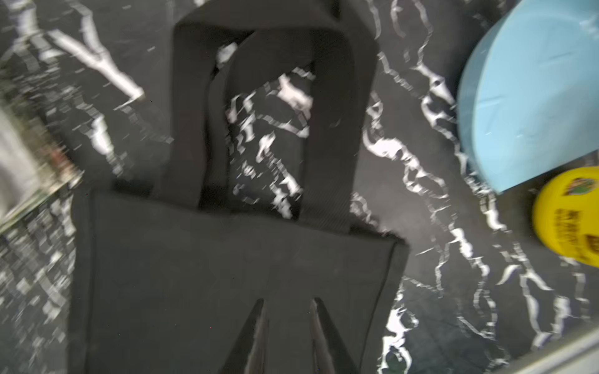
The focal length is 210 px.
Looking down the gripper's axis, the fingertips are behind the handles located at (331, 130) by 12 cm.
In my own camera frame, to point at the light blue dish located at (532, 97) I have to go up.
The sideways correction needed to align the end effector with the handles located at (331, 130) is 3 cm to the right.
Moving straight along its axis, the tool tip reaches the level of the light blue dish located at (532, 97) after 13 cm.
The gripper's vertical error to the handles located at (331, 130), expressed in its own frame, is 5 cm up.
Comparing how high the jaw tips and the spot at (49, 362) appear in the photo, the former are higher.
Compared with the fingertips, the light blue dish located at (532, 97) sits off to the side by 20 cm to the right.
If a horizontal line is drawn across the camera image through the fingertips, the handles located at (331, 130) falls above it.
